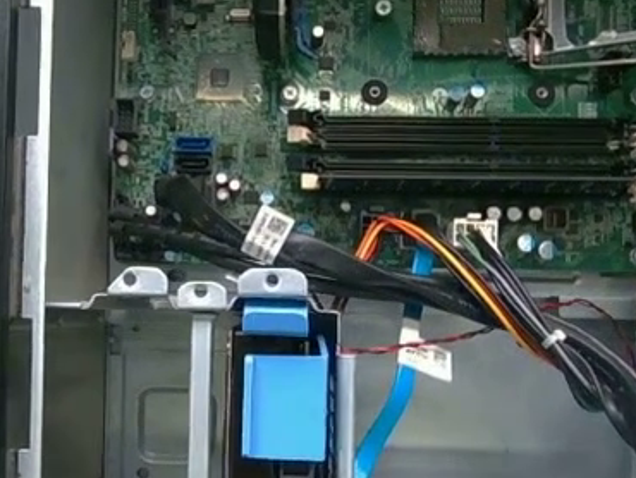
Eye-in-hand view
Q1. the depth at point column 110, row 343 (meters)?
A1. around 0.319 m

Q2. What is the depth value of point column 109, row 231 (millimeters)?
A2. around 308 mm

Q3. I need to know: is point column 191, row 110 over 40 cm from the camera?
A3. no

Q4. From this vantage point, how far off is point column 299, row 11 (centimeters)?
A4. around 30.7 cm

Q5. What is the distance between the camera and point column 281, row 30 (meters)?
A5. around 0.269 m

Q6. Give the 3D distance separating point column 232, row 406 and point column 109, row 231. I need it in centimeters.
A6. around 16.2 cm

